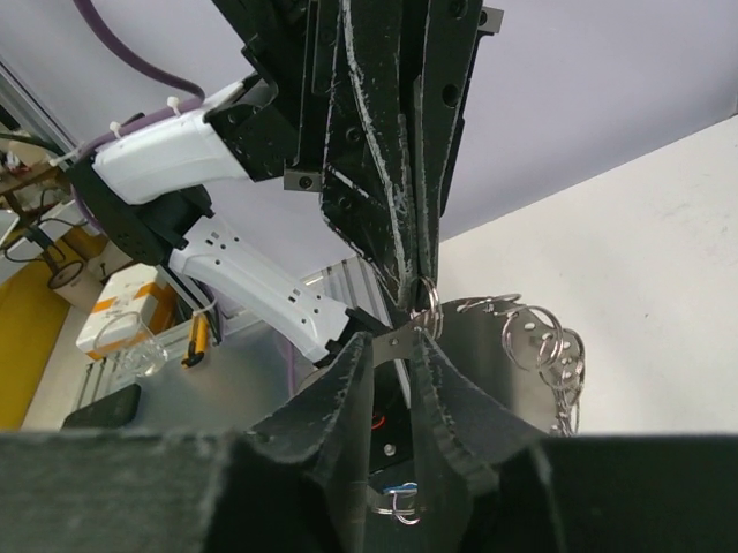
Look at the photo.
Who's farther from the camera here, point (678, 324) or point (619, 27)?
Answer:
point (619, 27)
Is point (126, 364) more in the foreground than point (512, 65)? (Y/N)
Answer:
N
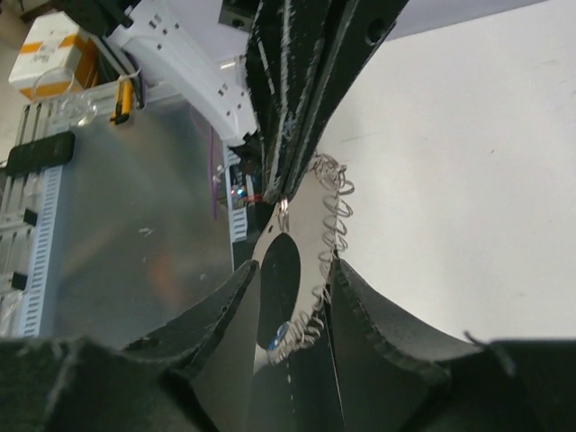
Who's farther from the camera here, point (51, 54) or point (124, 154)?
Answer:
point (51, 54)
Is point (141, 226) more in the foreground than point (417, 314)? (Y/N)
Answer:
N
